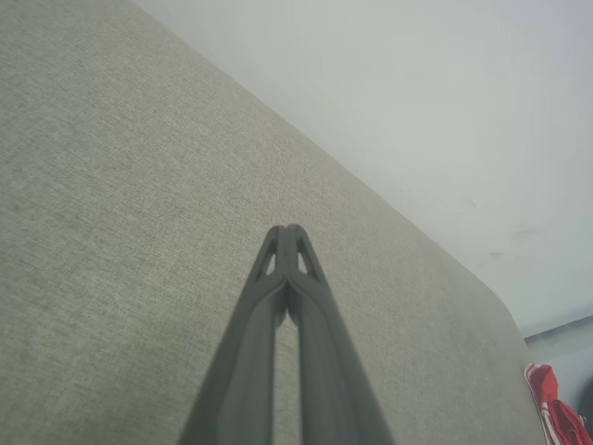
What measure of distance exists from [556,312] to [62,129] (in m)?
1.366

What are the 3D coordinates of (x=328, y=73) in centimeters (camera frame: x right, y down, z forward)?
(6.0, -27.7, 55.0)

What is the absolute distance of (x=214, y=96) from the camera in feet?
1.100

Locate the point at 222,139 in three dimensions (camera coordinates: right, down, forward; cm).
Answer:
(-7.2, -8.2, 29.3)

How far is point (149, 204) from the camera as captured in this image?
0.654 ft

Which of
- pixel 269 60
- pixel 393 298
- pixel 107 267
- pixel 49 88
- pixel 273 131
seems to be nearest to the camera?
pixel 107 267

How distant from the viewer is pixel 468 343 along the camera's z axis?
39.0cm

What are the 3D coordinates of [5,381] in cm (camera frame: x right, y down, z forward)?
(-11.8, 6.5, 11.9)

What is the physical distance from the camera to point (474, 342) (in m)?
0.406

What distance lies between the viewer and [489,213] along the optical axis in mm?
743

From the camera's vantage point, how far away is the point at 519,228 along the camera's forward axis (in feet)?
2.527

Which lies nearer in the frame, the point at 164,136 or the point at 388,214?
the point at 164,136

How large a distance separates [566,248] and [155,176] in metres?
1.032

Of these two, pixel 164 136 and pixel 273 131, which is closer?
pixel 164 136

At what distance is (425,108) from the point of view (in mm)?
583

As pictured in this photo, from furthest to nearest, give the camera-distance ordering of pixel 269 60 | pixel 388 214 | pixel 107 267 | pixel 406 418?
pixel 269 60
pixel 388 214
pixel 406 418
pixel 107 267

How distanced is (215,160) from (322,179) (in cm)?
15.9

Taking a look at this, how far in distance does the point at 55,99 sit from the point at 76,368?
0.570ft

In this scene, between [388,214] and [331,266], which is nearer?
[331,266]

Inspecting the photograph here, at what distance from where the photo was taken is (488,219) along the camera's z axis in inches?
29.69

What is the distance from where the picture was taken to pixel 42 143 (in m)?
0.175

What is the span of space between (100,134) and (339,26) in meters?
0.452

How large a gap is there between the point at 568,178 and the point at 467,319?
19.82 inches
